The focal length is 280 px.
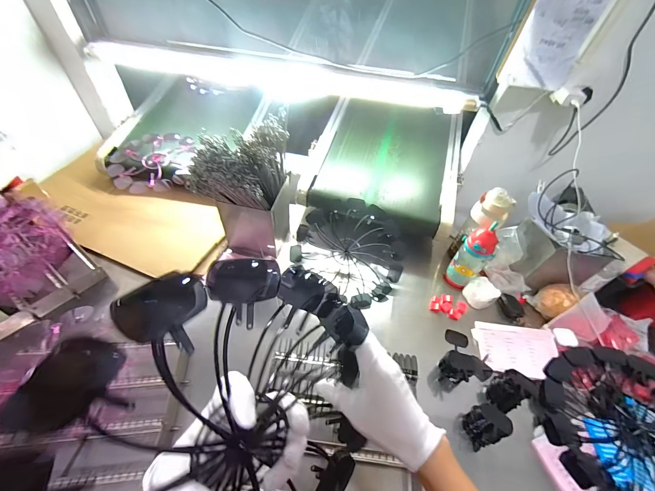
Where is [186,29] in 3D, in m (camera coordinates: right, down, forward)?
(-0.577, -0.882, 1.146)

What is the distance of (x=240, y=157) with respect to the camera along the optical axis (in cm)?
59.0

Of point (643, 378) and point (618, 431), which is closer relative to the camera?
point (618, 431)

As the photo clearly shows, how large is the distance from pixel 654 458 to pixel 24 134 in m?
1.684

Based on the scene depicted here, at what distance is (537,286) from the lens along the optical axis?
2.574 ft

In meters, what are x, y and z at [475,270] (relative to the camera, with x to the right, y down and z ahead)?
(0.409, 0.070, 0.778)

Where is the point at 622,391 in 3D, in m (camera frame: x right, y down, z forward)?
(0.673, 0.332, 0.640)

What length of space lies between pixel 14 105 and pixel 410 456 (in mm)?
1207

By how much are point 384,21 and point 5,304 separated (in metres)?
1.838

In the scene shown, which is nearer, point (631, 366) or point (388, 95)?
point (631, 366)

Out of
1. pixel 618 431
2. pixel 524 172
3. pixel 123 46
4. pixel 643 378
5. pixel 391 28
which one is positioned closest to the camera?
pixel 618 431

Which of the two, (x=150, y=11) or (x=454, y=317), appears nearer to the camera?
(x=454, y=317)

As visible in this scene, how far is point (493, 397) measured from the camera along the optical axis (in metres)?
0.611

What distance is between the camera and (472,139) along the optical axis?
983 mm

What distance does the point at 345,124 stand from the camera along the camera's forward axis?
1.030 m

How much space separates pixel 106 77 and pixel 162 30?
28.7cm

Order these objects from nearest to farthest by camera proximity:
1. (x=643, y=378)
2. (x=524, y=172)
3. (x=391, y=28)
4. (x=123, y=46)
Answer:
(x=643, y=378), (x=524, y=172), (x=123, y=46), (x=391, y=28)

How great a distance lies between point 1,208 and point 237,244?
64.3 cm

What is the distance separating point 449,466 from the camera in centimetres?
28.9

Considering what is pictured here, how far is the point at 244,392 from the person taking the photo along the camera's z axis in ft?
0.810

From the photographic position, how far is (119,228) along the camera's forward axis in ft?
3.070

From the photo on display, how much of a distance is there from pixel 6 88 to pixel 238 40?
875mm

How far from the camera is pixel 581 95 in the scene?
67.7cm
